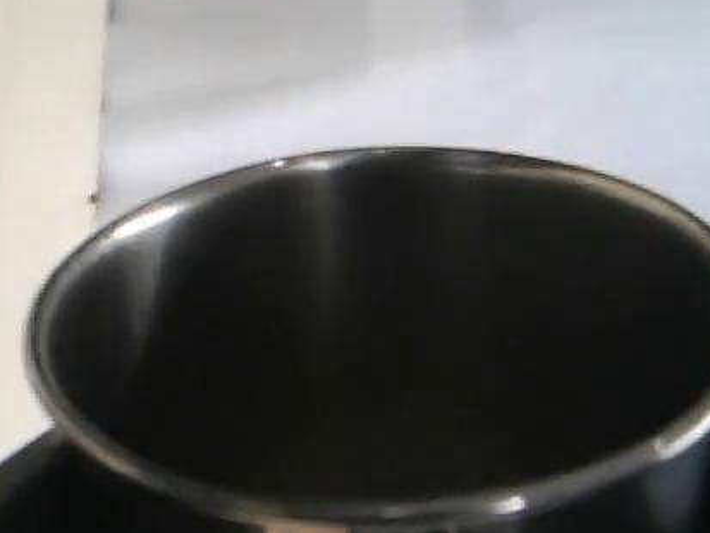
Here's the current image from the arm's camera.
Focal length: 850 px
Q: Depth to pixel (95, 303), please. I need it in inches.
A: About 4.8 inches.
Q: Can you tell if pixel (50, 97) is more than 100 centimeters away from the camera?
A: no
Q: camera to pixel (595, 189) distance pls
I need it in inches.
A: I'd estimate 5.2 inches.
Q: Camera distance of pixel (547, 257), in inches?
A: Pixel (547, 257) sits about 5.6 inches away.
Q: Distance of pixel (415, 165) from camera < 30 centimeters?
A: yes
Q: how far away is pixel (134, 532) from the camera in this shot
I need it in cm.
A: Approximately 8.9 centimeters.
